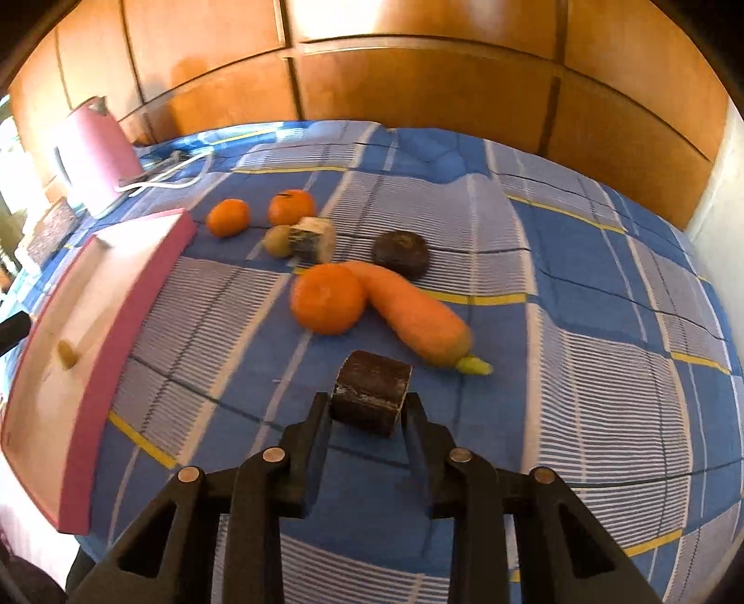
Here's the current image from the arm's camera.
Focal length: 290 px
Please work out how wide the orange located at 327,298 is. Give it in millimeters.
43
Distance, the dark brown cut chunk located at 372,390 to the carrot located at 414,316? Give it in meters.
0.053
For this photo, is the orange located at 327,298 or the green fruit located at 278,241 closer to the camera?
orange
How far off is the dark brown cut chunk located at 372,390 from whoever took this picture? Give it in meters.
0.109
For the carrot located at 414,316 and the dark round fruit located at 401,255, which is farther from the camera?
dark round fruit
